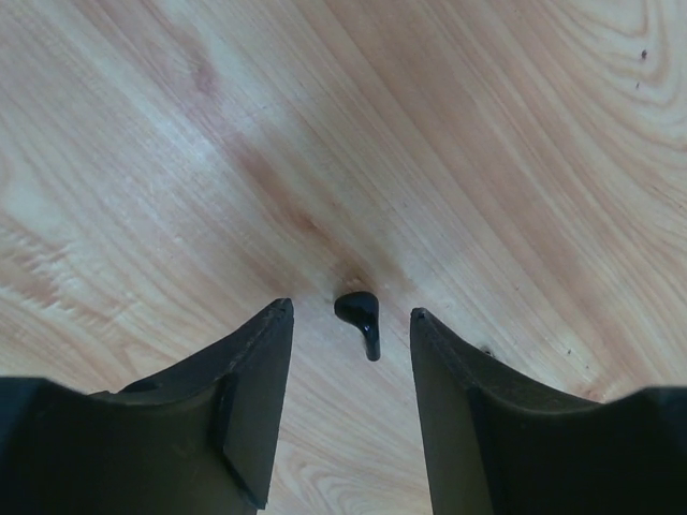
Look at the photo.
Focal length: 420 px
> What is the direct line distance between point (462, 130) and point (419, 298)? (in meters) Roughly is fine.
0.06 m
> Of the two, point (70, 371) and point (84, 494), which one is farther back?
point (70, 371)
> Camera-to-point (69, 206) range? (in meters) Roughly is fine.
0.14 m
